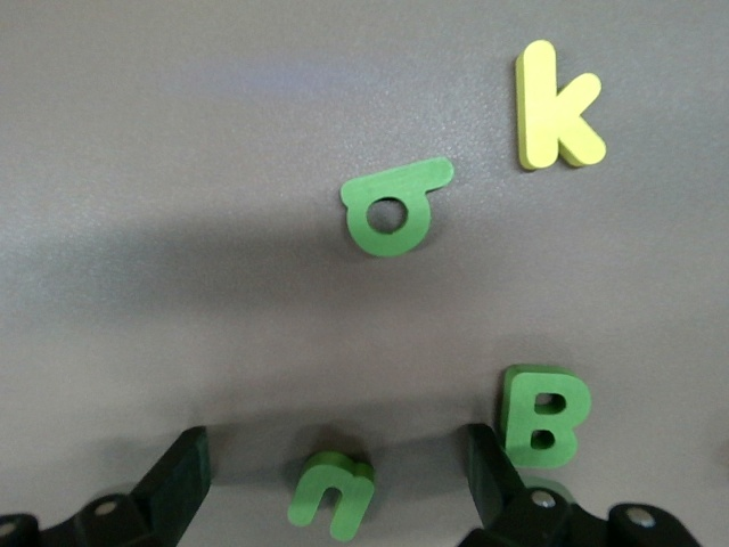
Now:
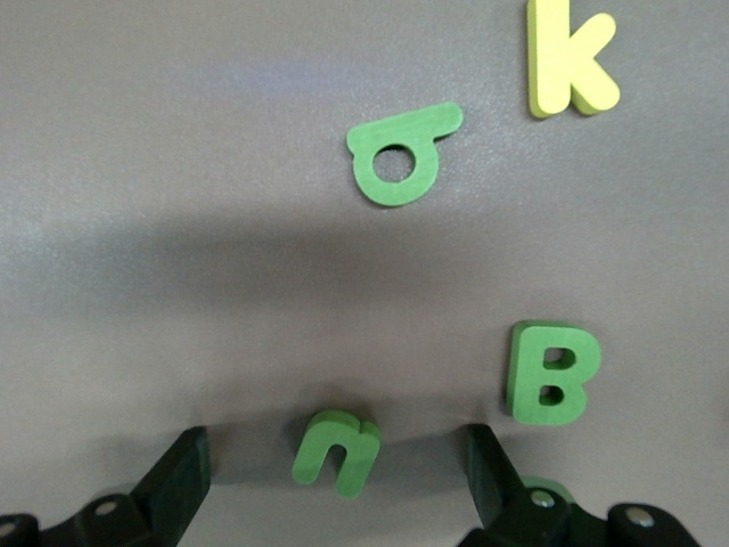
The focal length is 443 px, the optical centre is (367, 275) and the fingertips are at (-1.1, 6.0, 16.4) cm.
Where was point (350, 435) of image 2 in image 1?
[345, 479]
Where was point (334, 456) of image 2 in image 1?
[329, 499]
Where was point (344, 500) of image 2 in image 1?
[340, 540]
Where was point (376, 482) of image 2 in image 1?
[372, 520]
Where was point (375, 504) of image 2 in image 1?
[371, 536]
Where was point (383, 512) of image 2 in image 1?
out of view
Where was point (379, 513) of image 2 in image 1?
out of view
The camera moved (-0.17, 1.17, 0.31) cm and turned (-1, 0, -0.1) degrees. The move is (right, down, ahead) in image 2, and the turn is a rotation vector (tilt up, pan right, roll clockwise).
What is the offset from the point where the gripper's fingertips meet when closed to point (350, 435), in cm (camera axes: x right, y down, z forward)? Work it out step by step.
Same point in image 1: (345, 479)
Lens distortion: small
Without the rotation = (345, 479) rotated by (1, 0, 0.1) degrees = (345, 470)
Parallax in y = 470 - 435 = 35 px
Pixels from centre = 470 - 275 = 195 px
Depth = (focal length * move down - pixels from centre * move ahead) / parallax = (443 * 1.17 - 195 * 0.31) / 35 = (518.31 - 60.45) / 35 = 457.86 / 35 = 13.1 cm
Right of the camera = (x - centre x) * depth / focal length = (350 - 367) * 13.1 / 443 = -0.5 cm
Down from the camera = (y - centre y) * depth / focal length = (435 - 275) * 13.1 / 443 = 4.7 cm
From the fingertips = (right, down, depth) - fingertips = (-0.5, 4.7, 13.1) - (-1.1, 6.0, 16.4) = (0.6, -1.3, -3.3) cm
Between the fingers? maybe
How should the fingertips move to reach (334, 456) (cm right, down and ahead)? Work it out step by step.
Same point in image 1: (329, 499)
Lens distortion: small
Without the rotation = (329, 499) rotated by (1, 0, 0.1) degrees = (329, 489)
Parallax in y = 489 - 456 = 33 px
Pixels from centre = 489 - 275 = 214 px
Depth = (focal length * move down - pixels from centre * move ahead) / parallax = (443 * 1.17 - 214 * 0.31) / 33 = (518.31 - 66.34) / 33 = 451.97 / 33 = 13.7 cm
Right of the camera = (x - centre x) * depth / focal length = (334 - 367) * 13.7 / 443 = -1.0 cm
Down from the camera = (y - centre y) * depth / focal length = (456 - 275) * 13.7 / 443 = 5.6 cm
From the fingertips = (right, down, depth) - fingertips = (-1.0, 5.6, 13.7) - (-1.1, 6.0, 16.4) = (0.1, -0.4, -2.7) cm
Between the fingers? maybe
